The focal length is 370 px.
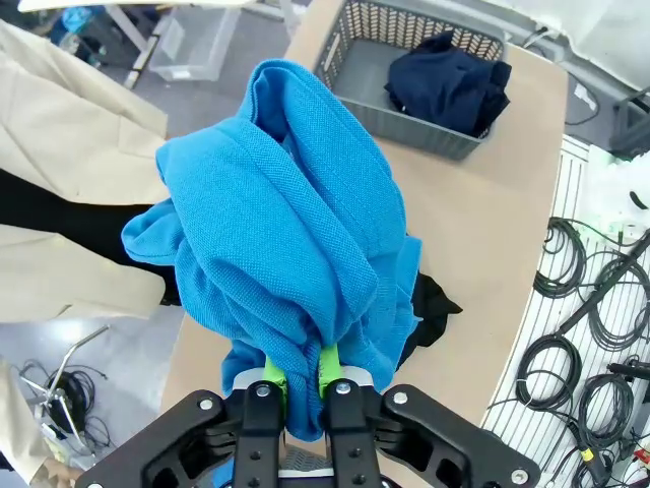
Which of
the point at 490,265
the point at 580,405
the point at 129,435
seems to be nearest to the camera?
the point at 490,265

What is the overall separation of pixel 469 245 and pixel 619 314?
51.1 cm

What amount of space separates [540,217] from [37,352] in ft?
8.181

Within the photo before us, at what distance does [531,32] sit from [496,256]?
1672 mm

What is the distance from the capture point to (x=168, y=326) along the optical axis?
5.222 ft

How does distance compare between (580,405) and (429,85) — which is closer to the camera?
(429,85)

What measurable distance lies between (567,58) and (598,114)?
0.341m

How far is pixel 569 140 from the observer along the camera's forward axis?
0.753m

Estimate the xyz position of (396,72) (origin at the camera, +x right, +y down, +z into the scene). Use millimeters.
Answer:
(125, -298, 585)

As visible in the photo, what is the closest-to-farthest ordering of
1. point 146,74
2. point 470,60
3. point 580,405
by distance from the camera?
point 470,60 → point 580,405 → point 146,74

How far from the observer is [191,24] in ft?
5.590

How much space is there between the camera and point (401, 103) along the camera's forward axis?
61.1 centimetres

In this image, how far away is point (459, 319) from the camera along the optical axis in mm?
611

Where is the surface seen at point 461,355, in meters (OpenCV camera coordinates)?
(0.243, 0.195, 0.605)

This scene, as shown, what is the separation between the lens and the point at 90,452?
1.561 metres

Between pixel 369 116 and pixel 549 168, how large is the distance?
372 mm

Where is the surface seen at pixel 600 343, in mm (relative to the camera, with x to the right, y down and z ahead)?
(674, 239, 697)

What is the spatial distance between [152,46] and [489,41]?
6.294ft

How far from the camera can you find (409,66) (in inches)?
22.75

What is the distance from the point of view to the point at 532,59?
63.6 cm

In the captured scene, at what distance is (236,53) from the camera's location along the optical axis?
1718 millimetres

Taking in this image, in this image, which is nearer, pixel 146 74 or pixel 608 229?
pixel 608 229

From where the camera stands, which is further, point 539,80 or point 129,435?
point 129,435
